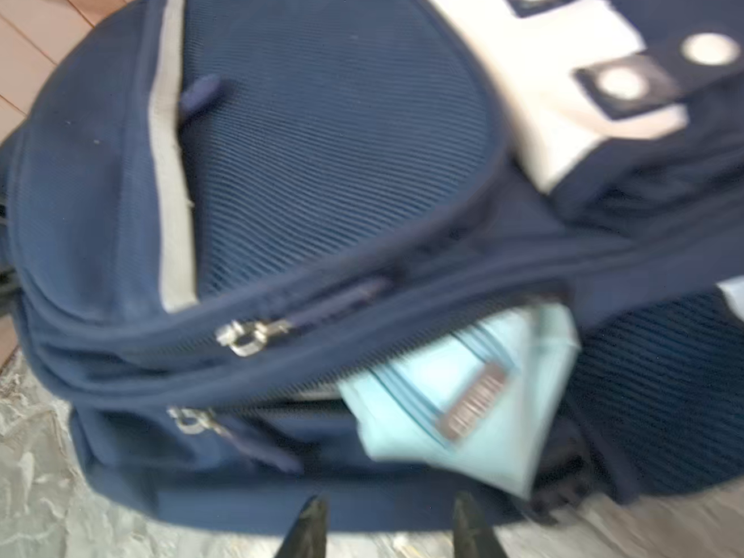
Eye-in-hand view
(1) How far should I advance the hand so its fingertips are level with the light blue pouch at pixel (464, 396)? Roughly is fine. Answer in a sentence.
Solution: Ignoring sideways offset, the light blue pouch at pixel (464, 396) is ahead of the fingertips along the gripper's pointing direction by 24 mm.
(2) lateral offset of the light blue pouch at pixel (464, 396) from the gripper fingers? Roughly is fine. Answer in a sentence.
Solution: The side-to-side move that centers the gripper on the light blue pouch at pixel (464, 396) is 23 mm to the right.
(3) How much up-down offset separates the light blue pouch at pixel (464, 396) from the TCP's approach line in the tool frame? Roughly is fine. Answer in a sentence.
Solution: The gripper's vertical error to the light blue pouch at pixel (464, 396), expressed in its own frame, is 15 mm up.
